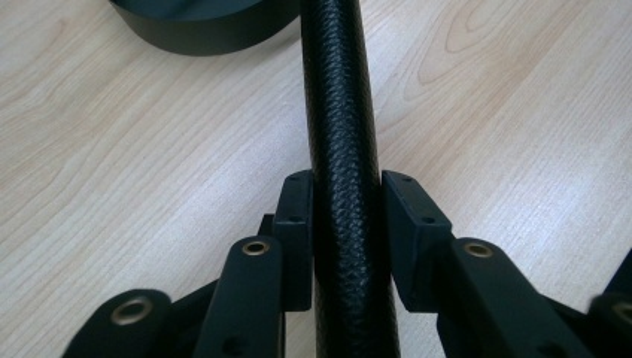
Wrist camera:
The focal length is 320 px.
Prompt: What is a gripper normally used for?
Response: Grasping and holding objects

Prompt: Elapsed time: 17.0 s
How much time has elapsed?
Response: The elapsed time is 17.0 seconds.

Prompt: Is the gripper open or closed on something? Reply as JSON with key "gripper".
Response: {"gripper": "closed on something"}

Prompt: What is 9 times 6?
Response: 54

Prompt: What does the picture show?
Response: A black robotic gripper holds a textured black rod above a light wood-grain surface, with a round dark object near the top.

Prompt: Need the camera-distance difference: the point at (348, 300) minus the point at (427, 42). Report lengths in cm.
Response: -12.1

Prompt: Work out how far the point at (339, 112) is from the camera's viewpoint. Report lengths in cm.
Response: 10.5

